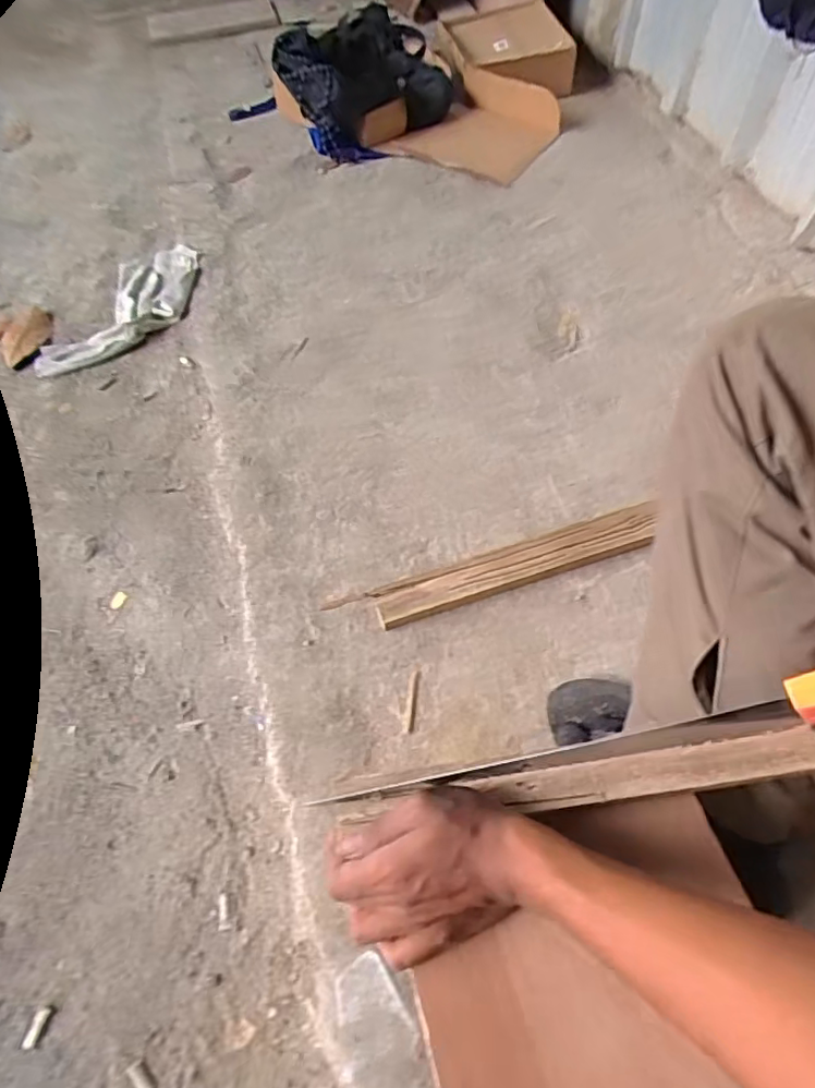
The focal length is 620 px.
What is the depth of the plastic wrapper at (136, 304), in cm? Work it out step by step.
Endpoints: (32, 364), (200, 263)
Actual span ≈ 34.2 cm
Apparent span = √((200 − 32)² + (364 − 263)²) = 196 px
Depth = focal length × actual span / apparent span = 620 × 34.2 / 196 = 108.2 cm
